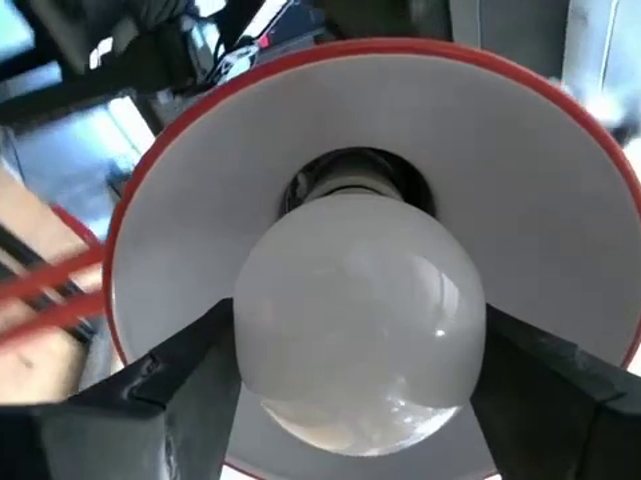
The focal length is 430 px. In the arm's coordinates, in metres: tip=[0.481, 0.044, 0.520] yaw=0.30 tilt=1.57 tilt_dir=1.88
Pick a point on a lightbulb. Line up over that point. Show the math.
Lightbulb: at (359, 327)
Spot straight below the gripper: left of the image
Offset right in the image: about -0.013 m, ignoring height (the point only appears right of the landing spot because of the viewpoint)
Offset up in the image: about -0.026 m
Image right, in the arm's axes = (cos(yaw), sin(yaw)) = (cos(0.30), sin(0.30)) = (0.955, 0.296)
Image up, in the arm's axes = (-sin(yaw), cos(yaw)) = (-0.296, 0.955)
Move = offset right * image right + offset up * image up = -0.013 * (0.955, 0.296) + (-0.026) * (-0.296, 0.955) = (-0.005, -0.029) m
Goal = tip + move = (0.481, 0.044) + (-0.005, -0.029) = (0.476, 0.015) m
Distance to move = sqrt((-0.005)^2 + (-0.029)^2) = 0.029 m
Lined up before the move (within 0.02 m)? 0.029 >= 0.02, so no
